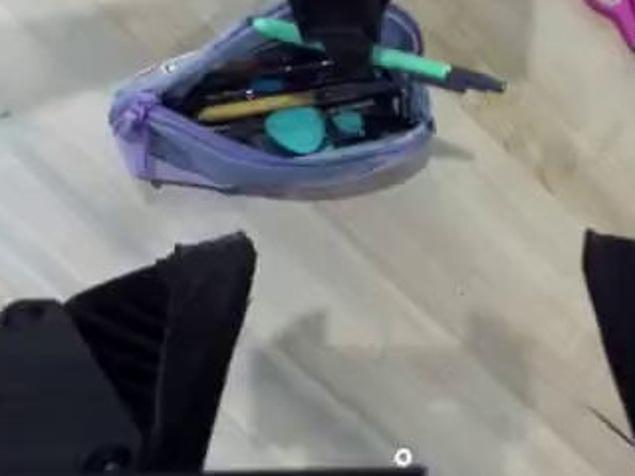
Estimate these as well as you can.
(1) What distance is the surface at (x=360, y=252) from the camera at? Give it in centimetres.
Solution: 54.2
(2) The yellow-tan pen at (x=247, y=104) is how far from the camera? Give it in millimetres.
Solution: 508
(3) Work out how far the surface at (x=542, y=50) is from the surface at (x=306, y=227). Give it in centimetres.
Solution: 23.8
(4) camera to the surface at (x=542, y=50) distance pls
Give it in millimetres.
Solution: 563
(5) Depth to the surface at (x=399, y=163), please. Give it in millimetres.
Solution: 516
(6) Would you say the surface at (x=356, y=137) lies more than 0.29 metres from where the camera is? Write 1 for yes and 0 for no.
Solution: 1
